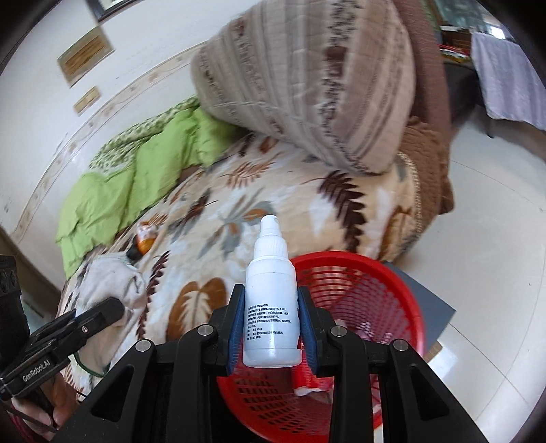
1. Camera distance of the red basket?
8.9 in
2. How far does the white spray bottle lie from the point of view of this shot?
4.0 in
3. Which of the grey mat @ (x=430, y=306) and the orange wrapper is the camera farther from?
the orange wrapper
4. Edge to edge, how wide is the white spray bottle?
1.1 in
